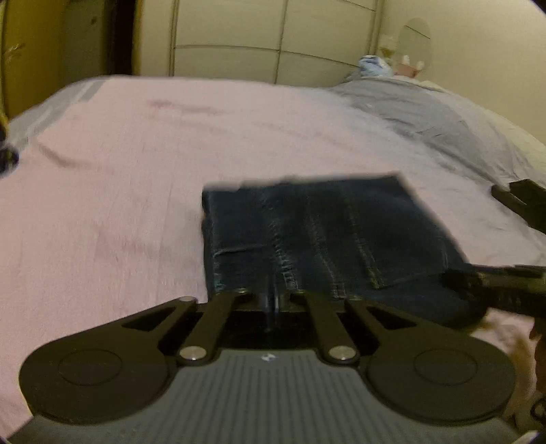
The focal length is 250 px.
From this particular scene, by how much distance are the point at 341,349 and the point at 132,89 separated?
1.13 m

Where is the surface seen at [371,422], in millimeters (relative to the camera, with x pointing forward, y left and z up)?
(35, -20, -40)

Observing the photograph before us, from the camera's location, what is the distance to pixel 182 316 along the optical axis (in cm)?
8.0

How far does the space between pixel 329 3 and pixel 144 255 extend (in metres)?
2.50

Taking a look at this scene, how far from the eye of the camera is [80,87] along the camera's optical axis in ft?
2.68

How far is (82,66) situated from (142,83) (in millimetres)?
2631

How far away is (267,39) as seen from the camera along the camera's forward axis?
178.0 cm

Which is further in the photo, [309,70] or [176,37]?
[309,70]

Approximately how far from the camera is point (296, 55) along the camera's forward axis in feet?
6.25

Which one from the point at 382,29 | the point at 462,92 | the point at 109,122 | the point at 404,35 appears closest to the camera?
the point at 109,122

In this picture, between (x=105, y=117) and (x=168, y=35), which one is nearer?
(x=105, y=117)

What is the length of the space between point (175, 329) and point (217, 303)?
0.02m

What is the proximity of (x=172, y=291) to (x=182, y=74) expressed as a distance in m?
2.16

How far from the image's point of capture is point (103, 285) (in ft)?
0.60

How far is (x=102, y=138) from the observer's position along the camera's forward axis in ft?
1.55

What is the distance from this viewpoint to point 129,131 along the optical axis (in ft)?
1.69

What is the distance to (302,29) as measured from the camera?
176.7 cm

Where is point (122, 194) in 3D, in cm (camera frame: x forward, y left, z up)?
(31.4, 20.2, 3.2)

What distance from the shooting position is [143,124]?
56.5 cm

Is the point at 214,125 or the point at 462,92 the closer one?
the point at 214,125

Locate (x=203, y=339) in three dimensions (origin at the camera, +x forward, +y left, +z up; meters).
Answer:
(0.066, 0.019, -0.035)

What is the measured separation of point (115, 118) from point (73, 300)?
610mm

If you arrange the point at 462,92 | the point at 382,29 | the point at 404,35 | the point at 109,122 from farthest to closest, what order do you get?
the point at 382,29
the point at 404,35
the point at 462,92
the point at 109,122
